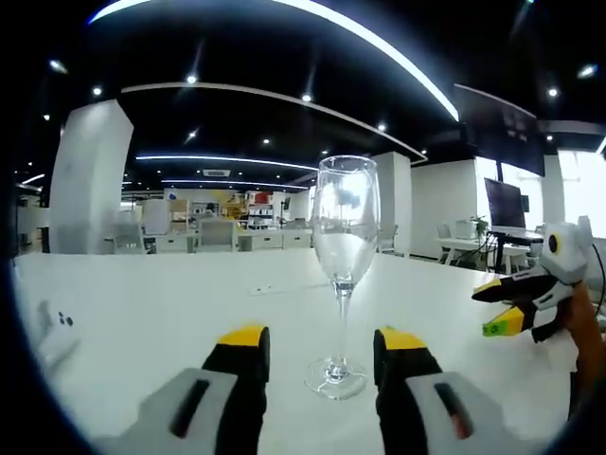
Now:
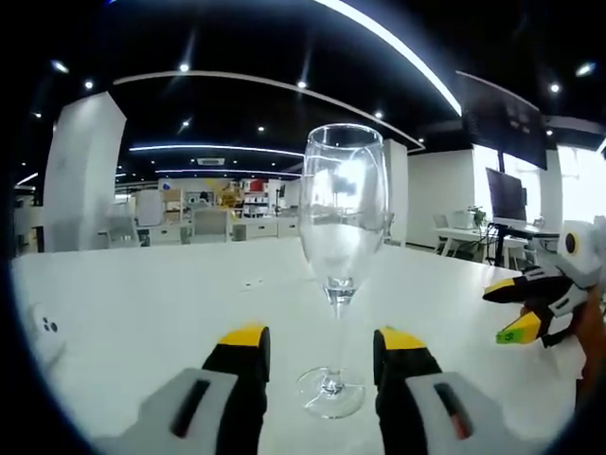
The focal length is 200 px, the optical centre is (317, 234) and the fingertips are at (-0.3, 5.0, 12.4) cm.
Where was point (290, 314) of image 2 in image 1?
[296, 315]
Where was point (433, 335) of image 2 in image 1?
[433, 335]
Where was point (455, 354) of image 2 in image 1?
[456, 354]
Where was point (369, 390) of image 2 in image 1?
[370, 383]
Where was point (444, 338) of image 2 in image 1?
[444, 339]
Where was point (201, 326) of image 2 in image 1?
[204, 329]
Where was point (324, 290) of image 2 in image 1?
[332, 284]
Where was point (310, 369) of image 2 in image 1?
[315, 360]
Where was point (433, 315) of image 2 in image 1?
[431, 317]
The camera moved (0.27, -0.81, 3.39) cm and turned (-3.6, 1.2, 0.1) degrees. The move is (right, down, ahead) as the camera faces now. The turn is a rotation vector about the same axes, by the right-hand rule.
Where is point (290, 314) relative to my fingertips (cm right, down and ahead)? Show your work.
Same point in image 1: (296, 315)
Lens distortion: small
Corrected for the turn = (296, 315) rotated by (3.6, -1.2, -0.1) degrees = (292, 301)
Shift in y = 301 - 314 = -13 px
Pixels from centre = 301 - 234 = 67 px
Depth = (focal length · move down - pixels from centre · move ahead) / shift = (200 · (-0.81) - 67 · 3.39) / (-13) = (-162 - 227.13) / (-13) = -389.13 / (-13) = 29.9 cm
Right of the camera ≈ -4.3 cm
Down from the camera ≈ 12.8 cm
From the fingertips = (right, down, depth) - fingertips = (-4.3, 12.8, 29.9) - (-0.3, 5.0, 12.4) = (-4.0, 7.8, 17.5) cm
Would the fingertips close on that exact spot? no
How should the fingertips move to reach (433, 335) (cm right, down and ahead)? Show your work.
Same point in image 1: (433, 335)
Lens distortion: too large to triangulate
Depth by eye ≈ 22.6 cm
Right of the camera ≈ 16.8 cm
Down from the camera ≈ 14.6 cm
From the fingertips = (right, down, depth) - fingertips = (16.8, 14.6, 22.6) - (-0.3, 5.0, 12.4) = (17.1, 9.6, 10.2) cm
Would the fingertips close on that exact spot? no
